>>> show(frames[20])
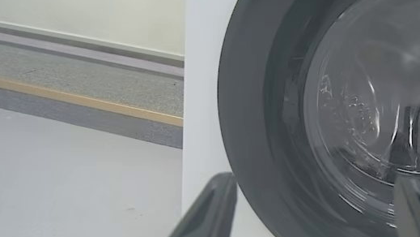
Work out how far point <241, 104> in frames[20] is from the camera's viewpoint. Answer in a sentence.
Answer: Point <241, 104> in frames[20] sits about 47.9 cm away.
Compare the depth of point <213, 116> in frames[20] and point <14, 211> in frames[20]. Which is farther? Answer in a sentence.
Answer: Point <14, 211> in frames[20] is farther.
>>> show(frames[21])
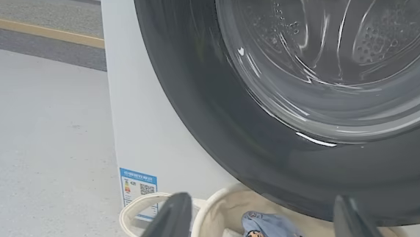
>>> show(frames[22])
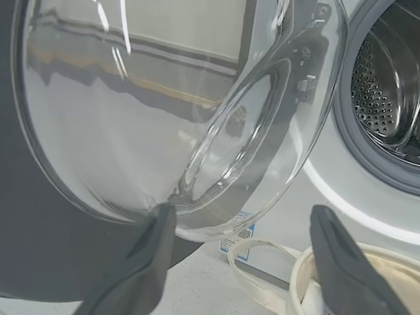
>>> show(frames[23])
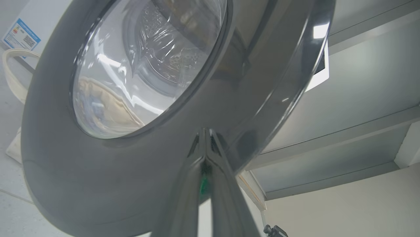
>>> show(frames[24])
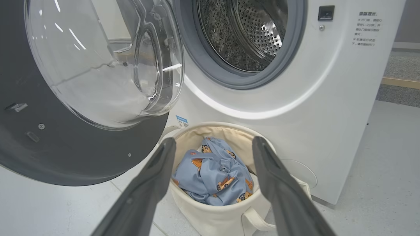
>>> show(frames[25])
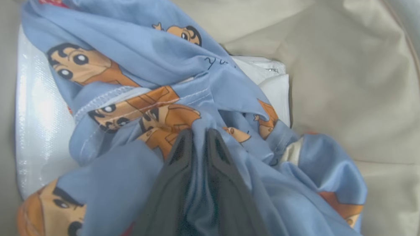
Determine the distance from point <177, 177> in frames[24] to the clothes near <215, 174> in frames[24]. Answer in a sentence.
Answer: It comes to 8.5 cm.
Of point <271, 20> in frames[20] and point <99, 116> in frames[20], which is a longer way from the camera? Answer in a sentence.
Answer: Point <99, 116> in frames[20] sits farther back.
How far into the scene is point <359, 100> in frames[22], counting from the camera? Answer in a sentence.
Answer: Point <359, 100> in frames[22] sits about 50.0 cm away.
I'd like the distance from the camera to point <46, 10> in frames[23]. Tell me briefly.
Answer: 38.9 cm, roughly.
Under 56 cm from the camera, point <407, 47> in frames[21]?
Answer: Yes.
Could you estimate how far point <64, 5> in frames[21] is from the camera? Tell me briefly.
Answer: 147.0 cm, roughly.
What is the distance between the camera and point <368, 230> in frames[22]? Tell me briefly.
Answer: About 54.3 cm from the camera.
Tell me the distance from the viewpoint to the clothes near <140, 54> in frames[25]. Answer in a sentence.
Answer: The clothes near <140, 54> in frames[25] sits about 12.2 cm away.
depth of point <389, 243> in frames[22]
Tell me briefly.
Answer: 53.3 cm or so.
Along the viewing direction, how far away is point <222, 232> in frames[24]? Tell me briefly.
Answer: Somewhere near 38.3 cm.
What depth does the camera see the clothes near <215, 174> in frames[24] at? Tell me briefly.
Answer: Maybe 39.8 cm.
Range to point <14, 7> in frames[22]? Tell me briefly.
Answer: About 18.8 cm from the camera.
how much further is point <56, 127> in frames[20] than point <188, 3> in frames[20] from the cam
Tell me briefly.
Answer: by 102.8 cm
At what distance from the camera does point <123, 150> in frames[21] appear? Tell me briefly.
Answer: 63.2 cm, roughly.
